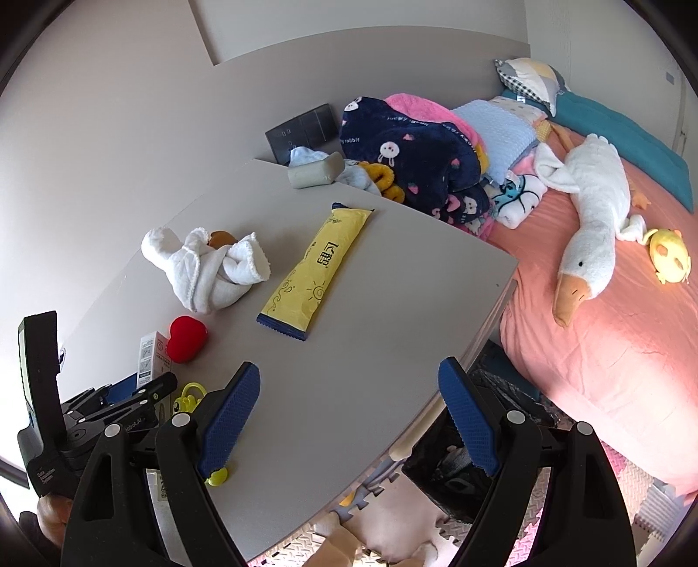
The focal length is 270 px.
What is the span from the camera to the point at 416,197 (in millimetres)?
429

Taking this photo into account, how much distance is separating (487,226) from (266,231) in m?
0.50

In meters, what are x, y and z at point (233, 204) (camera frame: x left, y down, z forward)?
(0.177, -0.135, 0.368)

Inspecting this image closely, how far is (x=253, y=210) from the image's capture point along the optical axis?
1.123 feet

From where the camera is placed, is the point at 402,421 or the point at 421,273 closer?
the point at 402,421

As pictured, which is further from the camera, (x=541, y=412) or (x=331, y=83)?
(x=541, y=412)

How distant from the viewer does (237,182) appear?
1.352 feet

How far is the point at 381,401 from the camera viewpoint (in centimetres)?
17.2

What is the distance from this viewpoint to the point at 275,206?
1.094ft

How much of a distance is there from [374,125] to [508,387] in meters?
0.71

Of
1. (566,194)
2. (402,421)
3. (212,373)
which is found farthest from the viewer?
(566,194)

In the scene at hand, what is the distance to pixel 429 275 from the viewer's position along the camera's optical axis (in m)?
0.22

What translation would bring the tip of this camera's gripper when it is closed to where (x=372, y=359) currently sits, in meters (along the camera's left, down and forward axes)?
(-0.016, 0.012, 0.062)

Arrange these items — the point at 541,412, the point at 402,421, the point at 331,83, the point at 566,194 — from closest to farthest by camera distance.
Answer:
1. the point at 402,421
2. the point at 331,83
3. the point at 541,412
4. the point at 566,194

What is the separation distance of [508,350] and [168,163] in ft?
3.11

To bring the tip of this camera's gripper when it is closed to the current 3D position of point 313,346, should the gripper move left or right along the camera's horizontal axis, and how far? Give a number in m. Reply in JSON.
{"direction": "left", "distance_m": 0.029}

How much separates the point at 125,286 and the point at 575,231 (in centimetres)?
101.6

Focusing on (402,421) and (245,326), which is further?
(245,326)

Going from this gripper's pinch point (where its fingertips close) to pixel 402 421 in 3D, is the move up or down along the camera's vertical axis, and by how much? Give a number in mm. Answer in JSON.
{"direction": "down", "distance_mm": 49}

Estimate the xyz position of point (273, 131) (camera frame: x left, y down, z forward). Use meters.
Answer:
(0.153, -0.328, 0.458)

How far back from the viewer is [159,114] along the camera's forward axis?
285mm

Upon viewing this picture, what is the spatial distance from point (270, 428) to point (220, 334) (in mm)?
106

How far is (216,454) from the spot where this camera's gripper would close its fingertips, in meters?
0.08

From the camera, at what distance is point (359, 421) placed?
0.17 m

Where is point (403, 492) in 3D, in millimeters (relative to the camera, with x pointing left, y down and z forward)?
(-176, 641, 672)

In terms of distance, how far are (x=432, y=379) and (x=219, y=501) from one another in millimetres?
189

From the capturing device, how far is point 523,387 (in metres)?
0.74
